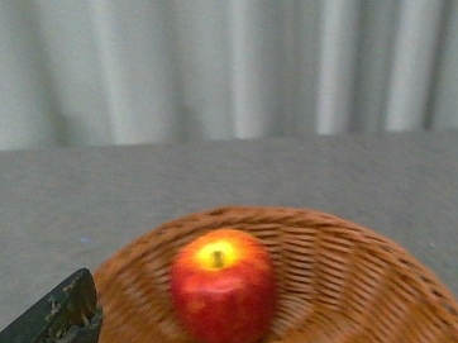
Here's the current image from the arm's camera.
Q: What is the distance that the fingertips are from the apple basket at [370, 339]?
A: 257 mm
